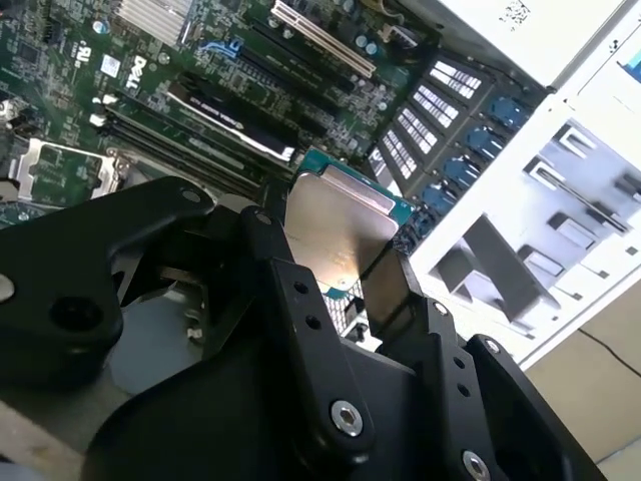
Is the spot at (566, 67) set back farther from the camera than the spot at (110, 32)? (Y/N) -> N.
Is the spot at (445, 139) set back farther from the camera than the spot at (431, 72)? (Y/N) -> N.
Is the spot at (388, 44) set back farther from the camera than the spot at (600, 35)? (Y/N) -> Y.
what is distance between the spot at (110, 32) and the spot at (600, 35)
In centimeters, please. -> 31.0
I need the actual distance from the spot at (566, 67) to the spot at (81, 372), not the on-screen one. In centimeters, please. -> 21.4
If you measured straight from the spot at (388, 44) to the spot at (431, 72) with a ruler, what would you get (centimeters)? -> 4.9
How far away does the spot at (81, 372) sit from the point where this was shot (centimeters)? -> 5.9
